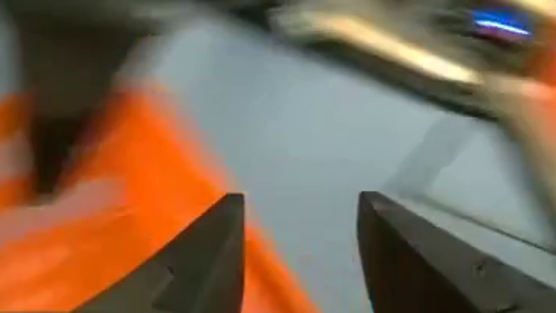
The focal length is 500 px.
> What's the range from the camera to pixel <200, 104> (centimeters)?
39.4 cm
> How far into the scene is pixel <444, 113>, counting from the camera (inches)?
22.9 in
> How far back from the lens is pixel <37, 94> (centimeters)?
15.1 cm
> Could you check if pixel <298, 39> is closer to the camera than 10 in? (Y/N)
N
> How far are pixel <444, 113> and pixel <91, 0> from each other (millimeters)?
506 mm
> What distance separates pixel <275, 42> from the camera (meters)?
0.525 m
